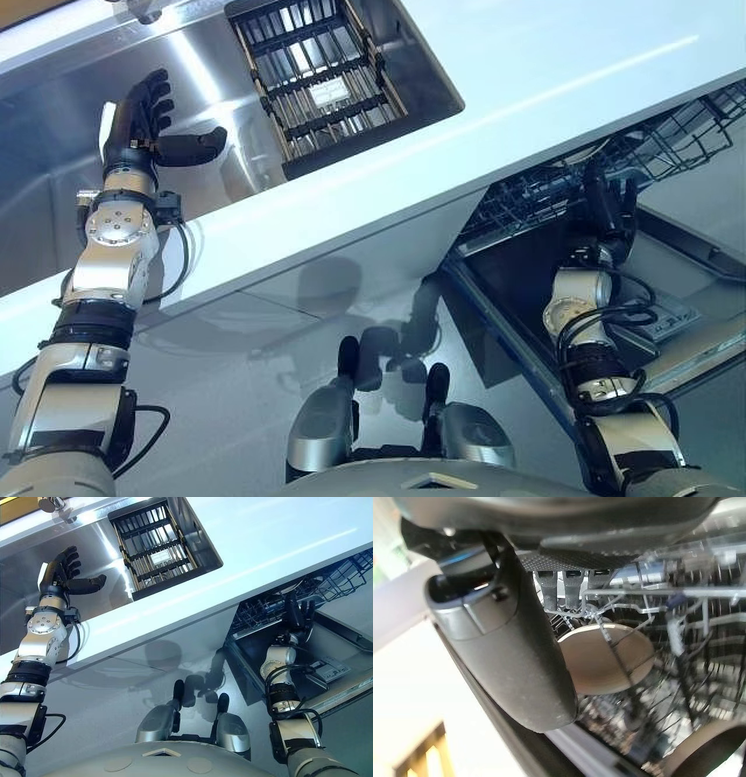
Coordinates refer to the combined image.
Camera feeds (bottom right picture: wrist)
Estimate the true distance between point [512, 668] and point [536, 672]. In meters, please.
=> 0.010
From the camera, how far is point [502, 513] in meters?
=> 0.041
In this picture, how far from the camera is point [577, 547] in meters?
=> 0.057
How much more depth does point [573, 710] have than point [505, 682] in meters?
=> 0.026
